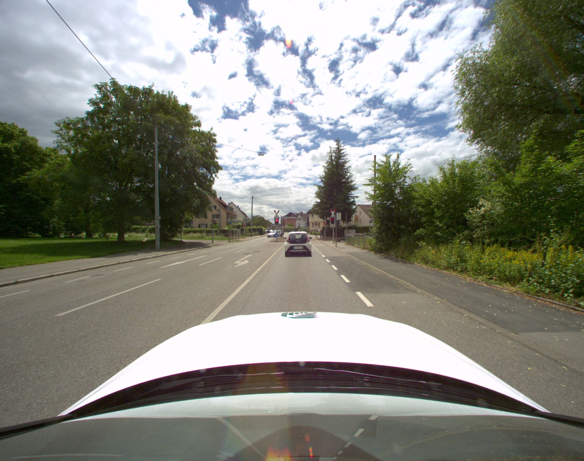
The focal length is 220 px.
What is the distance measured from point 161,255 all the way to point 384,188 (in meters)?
14.6

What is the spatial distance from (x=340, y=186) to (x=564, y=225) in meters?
36.2

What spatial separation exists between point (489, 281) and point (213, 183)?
2759cm

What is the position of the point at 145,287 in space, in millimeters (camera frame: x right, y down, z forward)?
(-4186, 1607, 6082)

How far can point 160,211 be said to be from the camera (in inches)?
787

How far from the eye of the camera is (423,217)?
11.1m

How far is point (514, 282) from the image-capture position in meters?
5.15

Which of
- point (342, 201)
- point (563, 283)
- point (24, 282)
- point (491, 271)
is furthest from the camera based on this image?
point (342, 201)

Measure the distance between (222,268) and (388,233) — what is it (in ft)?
32.1

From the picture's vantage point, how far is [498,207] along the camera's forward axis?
6634 mm

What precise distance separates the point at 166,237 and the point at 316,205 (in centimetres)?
2485

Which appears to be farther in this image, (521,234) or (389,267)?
(389,267)

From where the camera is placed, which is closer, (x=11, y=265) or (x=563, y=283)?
(x=563, y=283)

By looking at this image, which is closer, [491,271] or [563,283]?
[563,283]

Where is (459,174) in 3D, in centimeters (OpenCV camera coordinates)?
(606, -199, 812)

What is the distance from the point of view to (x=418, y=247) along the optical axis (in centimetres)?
1057

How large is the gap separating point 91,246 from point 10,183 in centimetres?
1980

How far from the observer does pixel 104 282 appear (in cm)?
695

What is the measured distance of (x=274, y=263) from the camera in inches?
400

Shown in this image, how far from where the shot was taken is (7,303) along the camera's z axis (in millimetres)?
4957

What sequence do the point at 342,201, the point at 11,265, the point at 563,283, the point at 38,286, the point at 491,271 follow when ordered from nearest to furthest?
the point at 563,283 → the point at 491,271 → the point at 38,286 → the point at 11,265 → the point at 342,201

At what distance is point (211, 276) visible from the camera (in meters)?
7.29

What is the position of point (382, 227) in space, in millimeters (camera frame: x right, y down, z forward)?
(5305, -85, 13437)
